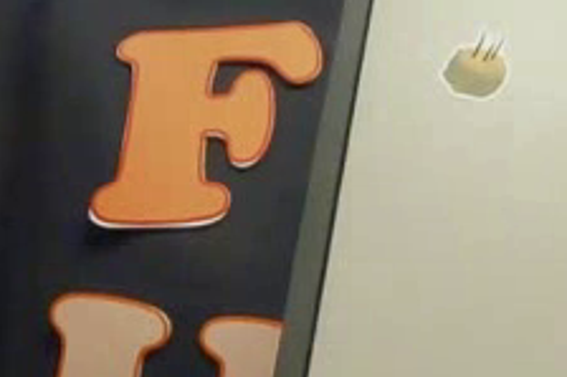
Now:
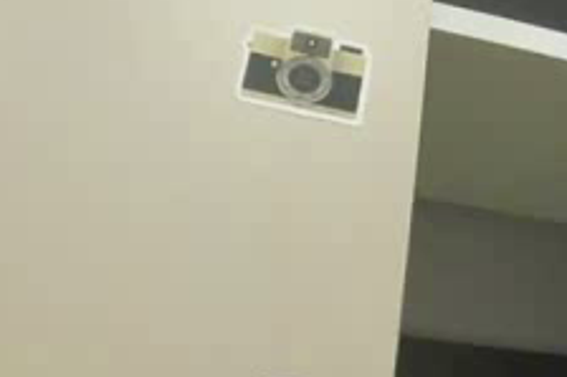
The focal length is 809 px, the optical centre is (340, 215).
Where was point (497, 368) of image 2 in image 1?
out of view
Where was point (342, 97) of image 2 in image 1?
out of view
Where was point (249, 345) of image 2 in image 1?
out of view
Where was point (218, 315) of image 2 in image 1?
out of view
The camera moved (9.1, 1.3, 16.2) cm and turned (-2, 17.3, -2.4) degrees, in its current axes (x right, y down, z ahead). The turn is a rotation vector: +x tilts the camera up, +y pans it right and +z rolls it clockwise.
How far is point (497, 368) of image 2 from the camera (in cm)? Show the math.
In image 1: out of view, so can't triangulate
Depth by eye ≈ 62.3 cm
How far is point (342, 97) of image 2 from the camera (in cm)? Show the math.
In image 1: out of view, so can't triangulate
Depth by eye ≈ 31.3 cm
